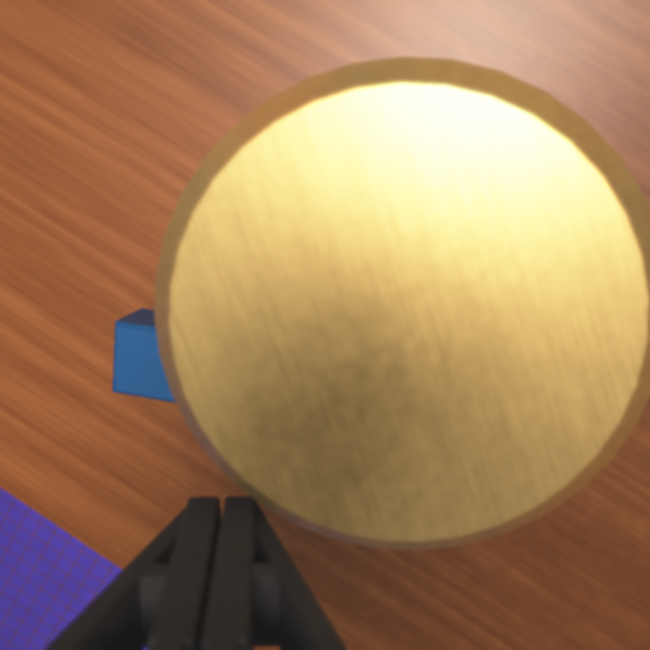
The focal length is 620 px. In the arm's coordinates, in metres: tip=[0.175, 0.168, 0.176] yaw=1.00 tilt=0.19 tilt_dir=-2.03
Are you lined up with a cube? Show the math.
Cube: at (138, 358)
Spot straight below the gripper: (303, 367)
Error right in the picture ≈ -0.049 m
Error up in the picture ≈ 0.008 m
Picture right, in the arm's axes = (cos(yaw), sin(yaw)) = (cos(1.00), sin(1.00)) = (0.540, 0.841)
Picture up, in the arm's axes = (-sin(yaw), cos(yaw)) = (-0.841, 0.540)
Move = error right · picture right + error up · picture up = -0.049 · (0.540, 0.841) + 0.008 · (-0.841, 0.540) = (-0.033, -0.037) m
New position = tip + move = (0.175, 0.168) + (-0.033, -0.037) = (0.142, 0.131) m
Length of the move = √((-0.033)² + (-0.037)²) = 0.050 m
Lined up (within 0.02 m)? 0.050 ≥ 0.02, so no
